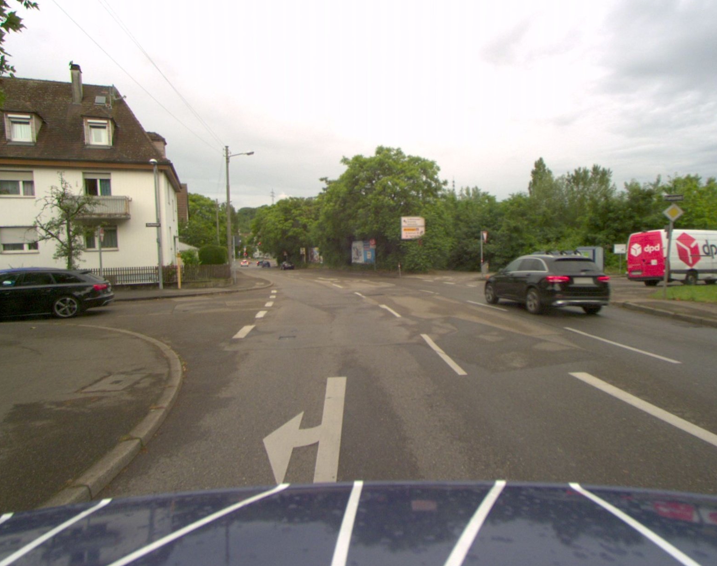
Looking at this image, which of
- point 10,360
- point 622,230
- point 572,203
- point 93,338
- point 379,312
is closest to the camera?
point 10,360

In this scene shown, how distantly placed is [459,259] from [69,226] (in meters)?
34.9

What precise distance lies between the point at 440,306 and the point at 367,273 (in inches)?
1005

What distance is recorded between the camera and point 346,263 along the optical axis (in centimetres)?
5300

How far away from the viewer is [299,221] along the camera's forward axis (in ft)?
242

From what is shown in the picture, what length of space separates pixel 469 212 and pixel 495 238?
4885 mm

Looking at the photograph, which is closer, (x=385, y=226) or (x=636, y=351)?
(x=636, y=351)

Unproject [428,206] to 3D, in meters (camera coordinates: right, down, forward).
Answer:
(6.01, -6.60, 35.68)

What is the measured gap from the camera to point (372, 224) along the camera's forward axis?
37.3 m

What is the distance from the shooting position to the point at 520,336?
896 cm

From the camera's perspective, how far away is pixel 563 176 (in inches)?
1634

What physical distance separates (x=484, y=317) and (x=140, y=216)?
20050 mm

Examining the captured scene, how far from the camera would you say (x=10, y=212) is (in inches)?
842

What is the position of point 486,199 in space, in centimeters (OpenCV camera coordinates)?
(1436, -936, 4657)

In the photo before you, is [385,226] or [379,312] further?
[385,226]

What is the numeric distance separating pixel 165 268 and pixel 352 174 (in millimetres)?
18516

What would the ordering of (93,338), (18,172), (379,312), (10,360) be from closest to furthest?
(10,360)
(93,338)
(379,312)
(18,172)

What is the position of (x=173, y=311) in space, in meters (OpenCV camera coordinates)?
(-6.26, 0.94, 14.34)

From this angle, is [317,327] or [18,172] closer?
[317,327]

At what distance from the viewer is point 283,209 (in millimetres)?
70203

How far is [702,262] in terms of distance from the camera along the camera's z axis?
60.9 feet

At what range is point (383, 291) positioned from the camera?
20.7 meters

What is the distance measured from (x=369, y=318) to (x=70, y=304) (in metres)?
8.73
